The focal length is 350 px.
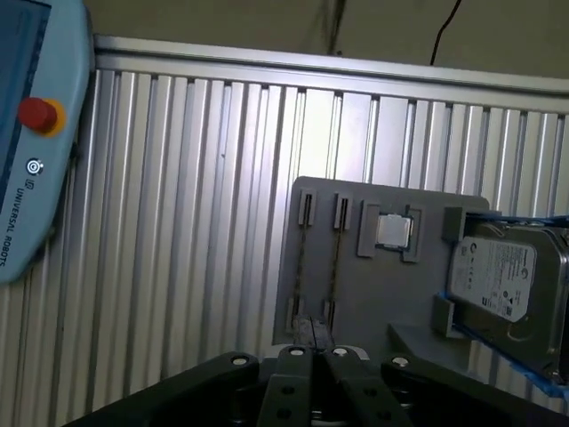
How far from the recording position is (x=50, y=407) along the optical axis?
38.3 cm

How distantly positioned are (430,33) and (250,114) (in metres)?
0.94

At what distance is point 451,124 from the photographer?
371 millimetres

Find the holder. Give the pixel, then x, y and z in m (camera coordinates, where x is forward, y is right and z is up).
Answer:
(356, 294), at (0.370, 0.075, -0.082)

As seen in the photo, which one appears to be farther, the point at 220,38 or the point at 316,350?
the point at 220,38

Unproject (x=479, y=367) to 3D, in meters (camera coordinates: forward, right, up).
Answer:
(0.376, 0.211, -0.163)

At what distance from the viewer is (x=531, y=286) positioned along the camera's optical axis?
0.807 feet

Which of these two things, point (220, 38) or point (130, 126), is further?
point (220, 38)

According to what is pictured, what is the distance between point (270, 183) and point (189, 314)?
0.544ft

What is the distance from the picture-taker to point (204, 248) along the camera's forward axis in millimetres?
378

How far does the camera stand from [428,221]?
36.6 cm

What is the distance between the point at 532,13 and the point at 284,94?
1.10 meters

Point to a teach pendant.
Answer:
(27,133)

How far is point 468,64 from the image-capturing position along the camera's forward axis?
1.03 m

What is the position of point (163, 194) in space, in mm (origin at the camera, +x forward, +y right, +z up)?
(379, -132, 25)

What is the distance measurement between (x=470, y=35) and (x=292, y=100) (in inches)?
37.92

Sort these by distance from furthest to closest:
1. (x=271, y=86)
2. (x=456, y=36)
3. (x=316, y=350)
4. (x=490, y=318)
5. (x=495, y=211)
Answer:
(x=456, y=36), (x=271, y=86), (x=495, y=211), (x=490, y=318), (x=316, y=350)

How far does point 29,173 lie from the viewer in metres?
0.34

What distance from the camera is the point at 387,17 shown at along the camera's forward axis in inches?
41.99
